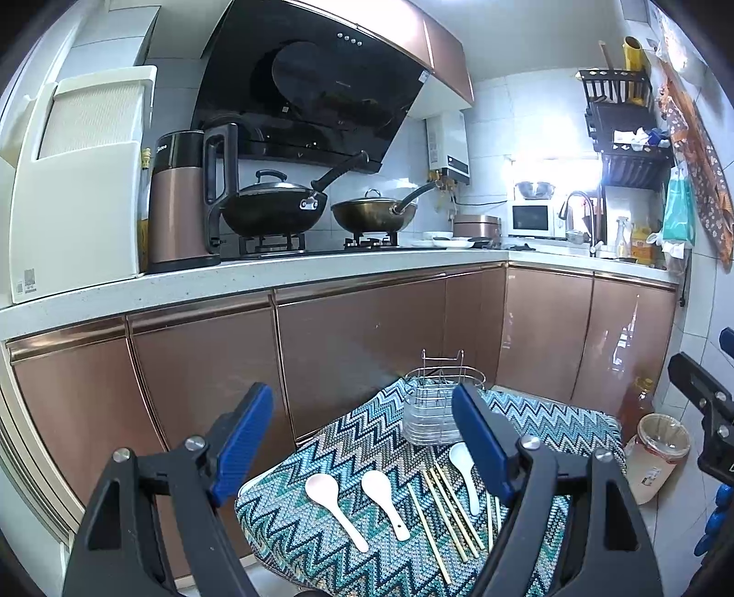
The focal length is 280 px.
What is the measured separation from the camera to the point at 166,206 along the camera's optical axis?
0.373 meters

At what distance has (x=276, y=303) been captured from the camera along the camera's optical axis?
48.2 centimetres

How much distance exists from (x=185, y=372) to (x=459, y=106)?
5.736 ft

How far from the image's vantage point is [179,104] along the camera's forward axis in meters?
0.645

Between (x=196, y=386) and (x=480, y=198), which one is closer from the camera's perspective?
(x=196, y=386)

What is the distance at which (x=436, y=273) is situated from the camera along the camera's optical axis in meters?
0.812

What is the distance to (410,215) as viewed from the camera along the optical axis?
38.83 inches

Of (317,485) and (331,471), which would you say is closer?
(317,485)

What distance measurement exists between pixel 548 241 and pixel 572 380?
2.951ft

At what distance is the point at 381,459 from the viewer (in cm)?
44.8

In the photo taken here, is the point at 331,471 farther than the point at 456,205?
No

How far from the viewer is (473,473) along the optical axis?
39.0 centimetres

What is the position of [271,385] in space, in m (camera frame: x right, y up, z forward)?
(-0.172, -0.143, 0.497)

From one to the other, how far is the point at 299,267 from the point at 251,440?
43.1 centimetres

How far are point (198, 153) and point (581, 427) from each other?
93.9cm

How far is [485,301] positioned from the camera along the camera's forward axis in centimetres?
109.9

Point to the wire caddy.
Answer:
(436, 409)

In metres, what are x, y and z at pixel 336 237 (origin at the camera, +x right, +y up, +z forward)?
(-0.117, 0.326, 1.247)
